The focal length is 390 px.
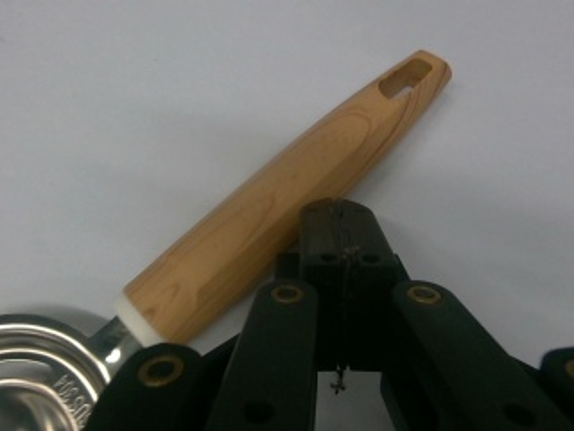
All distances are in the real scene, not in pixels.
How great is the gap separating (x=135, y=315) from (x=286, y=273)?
0.04 meters

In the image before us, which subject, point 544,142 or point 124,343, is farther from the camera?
point 544,142

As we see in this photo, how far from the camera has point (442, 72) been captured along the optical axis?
0.13m

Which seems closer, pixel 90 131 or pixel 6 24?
pixel 90 131

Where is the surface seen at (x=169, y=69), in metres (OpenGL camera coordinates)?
(-0.043, 0.053, -0.143)

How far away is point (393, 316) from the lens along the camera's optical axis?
0.07 metres

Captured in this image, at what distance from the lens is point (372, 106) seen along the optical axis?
0.12 metres

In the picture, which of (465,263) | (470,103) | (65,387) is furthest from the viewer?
(470,103)

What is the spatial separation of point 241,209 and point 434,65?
0.263 feet

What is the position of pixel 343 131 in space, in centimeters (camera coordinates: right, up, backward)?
(1.7, 2.4, -11.3)

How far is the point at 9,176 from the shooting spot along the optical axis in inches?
5.00

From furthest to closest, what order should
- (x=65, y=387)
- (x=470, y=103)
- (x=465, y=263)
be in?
(x=470, y=103) → (x=465, y=263) → (x=65, y=387)

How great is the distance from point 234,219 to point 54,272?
0.06 meters

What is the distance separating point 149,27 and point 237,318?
12.0cm

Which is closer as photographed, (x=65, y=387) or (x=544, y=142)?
(x=65, y=387)

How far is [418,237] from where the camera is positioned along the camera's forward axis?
4.60 inches

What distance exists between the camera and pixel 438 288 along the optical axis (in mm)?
73

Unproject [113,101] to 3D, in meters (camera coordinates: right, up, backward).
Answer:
(-0.061, 0.040, -0.138)

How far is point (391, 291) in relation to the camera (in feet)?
0.24

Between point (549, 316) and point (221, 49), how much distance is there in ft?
0.46

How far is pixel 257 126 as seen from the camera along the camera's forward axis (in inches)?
5.22

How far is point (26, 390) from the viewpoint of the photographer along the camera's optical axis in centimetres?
9.6

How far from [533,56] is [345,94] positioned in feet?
0.24
